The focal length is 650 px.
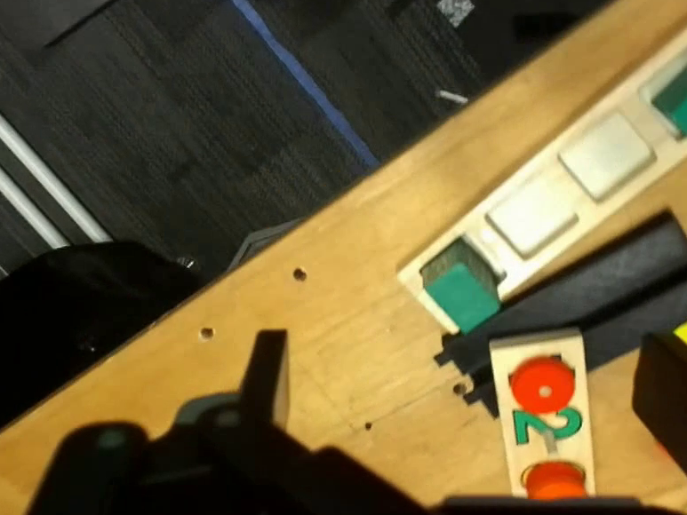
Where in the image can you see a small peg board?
(575,454)

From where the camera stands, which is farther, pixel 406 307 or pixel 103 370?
pixel 103 370

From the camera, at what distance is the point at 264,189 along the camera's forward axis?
136.4 centimetres

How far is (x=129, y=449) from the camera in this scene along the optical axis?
0.10m

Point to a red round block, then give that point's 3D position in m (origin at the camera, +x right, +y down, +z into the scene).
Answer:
(543, 385), at (0.118, 0.076, 0.383)

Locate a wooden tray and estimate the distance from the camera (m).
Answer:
(566, 182), 0.365 m

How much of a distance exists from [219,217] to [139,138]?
0.750 ft

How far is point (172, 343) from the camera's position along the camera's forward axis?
1.465ft

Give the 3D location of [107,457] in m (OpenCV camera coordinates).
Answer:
(-0.037, 0.031, 0.101)

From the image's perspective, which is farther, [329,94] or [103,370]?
[329,94]

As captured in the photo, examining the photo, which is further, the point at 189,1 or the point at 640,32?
the point at 189,1

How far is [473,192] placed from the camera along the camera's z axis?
38.1 centimetres

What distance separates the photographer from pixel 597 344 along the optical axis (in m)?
0.39

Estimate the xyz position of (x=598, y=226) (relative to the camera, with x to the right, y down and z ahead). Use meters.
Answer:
(0.147, -0.018, 0.377)

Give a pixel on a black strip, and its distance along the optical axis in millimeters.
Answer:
[599, 292], 383 millimeters

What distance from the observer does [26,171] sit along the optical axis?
1403mm

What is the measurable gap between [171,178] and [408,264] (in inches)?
42.13

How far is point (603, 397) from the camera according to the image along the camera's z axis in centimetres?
42.1

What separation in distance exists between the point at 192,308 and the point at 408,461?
0.18 m

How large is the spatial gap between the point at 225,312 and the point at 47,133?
1.13 metres

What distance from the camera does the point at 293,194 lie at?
1.36 meters
